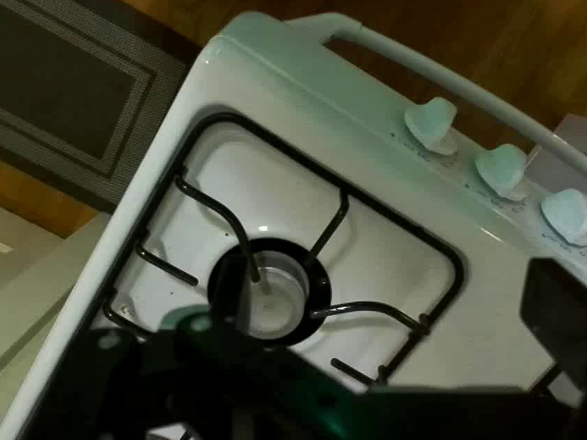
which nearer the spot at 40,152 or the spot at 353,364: spot at 353,364
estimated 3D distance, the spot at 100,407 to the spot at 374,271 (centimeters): 33.4
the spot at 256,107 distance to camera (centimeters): 34.7
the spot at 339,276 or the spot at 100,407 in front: spot at 100,407
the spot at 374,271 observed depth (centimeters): 40.7
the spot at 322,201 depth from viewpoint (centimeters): 38.8
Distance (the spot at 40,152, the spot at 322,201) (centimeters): 113.1
